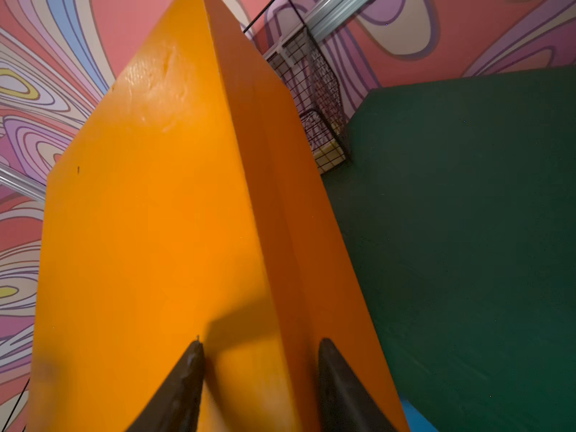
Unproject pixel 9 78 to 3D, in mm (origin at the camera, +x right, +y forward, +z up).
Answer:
(-536, 412, 248)

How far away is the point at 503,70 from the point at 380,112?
20.0cm

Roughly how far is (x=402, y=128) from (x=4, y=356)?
879mm

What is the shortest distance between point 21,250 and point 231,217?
806 mm

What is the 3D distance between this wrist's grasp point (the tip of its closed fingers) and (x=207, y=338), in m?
0.026

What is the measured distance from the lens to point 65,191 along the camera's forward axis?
20.0cm

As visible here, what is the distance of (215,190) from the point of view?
0.346 feet

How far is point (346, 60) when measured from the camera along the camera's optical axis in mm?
378

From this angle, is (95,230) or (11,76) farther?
(11,76)

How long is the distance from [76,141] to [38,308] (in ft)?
0.494

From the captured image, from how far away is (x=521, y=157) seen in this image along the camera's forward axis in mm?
206

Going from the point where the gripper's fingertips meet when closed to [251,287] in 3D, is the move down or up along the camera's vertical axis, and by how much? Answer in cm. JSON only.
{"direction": "up", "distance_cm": 2.5}

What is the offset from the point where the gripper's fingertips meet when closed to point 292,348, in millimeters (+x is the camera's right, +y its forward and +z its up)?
(10, -8, 7)

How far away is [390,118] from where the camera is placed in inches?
12.70

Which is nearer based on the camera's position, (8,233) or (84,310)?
(84,310)

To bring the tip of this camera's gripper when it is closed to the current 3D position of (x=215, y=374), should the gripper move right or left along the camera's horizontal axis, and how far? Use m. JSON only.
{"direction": "left", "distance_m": 0.020}

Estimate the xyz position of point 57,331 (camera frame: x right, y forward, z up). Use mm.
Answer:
(-188, 178, -87)

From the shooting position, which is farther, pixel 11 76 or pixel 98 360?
pixel 11 76

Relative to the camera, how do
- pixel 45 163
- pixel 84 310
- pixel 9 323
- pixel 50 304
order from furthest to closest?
1. pixel 45 163
2. pixel 9 323
3. pixel 50 304
4. pixel 84 310

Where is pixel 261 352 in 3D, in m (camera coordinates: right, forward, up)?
(-0.010, 0.086, -0.046)

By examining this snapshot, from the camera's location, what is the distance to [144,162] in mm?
136

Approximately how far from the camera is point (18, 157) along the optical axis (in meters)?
0.572

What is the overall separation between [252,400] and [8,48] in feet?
2.144

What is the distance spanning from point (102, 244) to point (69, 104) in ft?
1.632

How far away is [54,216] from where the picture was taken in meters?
0.206

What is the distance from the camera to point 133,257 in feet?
0.432

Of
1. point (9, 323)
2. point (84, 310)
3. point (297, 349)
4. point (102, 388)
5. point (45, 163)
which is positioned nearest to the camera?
point (297, 349)
